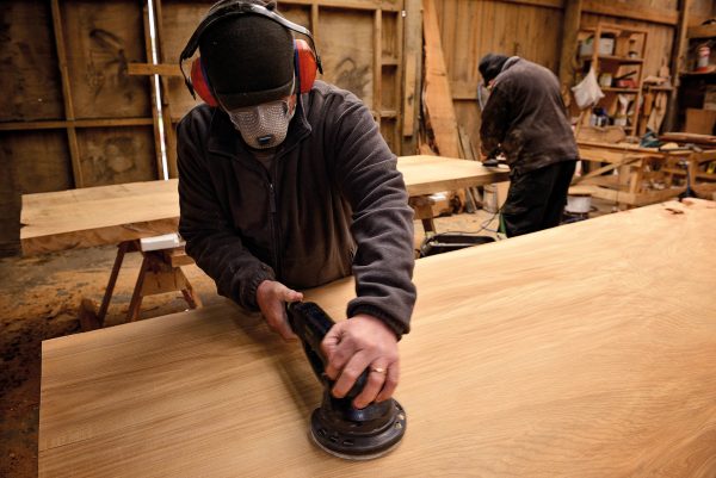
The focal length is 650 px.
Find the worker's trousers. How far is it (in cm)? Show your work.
Location: (537, 198)
Endpoints: (505, 233), (572, 161)
Size in pixels = sqrt((572 - 505)^2 + (233 - 161)^2) = 98 px
Actual size ≈ 51.2 cm
Distance = focal length * actual size / size in pixels = 650 * 51.2 / 98 = 339.6 cm
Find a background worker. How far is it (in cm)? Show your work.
Location: (529, 140)
Endpoints: (514, 56), (543, 228)
Size in pixels = sqrt((543 - 514)^2 + (228 - 56)^2) = 174 px
Actual size ≈ 89.1 cm
Distance = focal length * actual size / size in pixels = 650 * 89.1 / 174 = 332.8 cm
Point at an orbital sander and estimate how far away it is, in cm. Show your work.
Location: (340, 411)
Endpoints: (292, 303), (375, 457)
Size in pixels = sqrt((375 - 292)^2 + (457 - 303)^2) = 175 px
Actual size ≈ 28.9 cm
Distance = focal length * actual size / size in pixels = 650 * 28.9 / 175 = 107.3 cm
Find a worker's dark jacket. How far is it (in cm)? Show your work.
Location: (300, 208)
Endpoints: (178, 153), (412, 253)
Size in pixels = sqrt((412 - 178)^2 + (253 - 153)^2) = 254 px
Actual size ≈ 59.0 cm
Distance = focal length * actual size / size in pixels = 650 * 59.0 / 254 = 151.0 cm
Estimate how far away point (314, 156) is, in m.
1.503
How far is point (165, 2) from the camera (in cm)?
394.0
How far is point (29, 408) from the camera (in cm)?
227.5
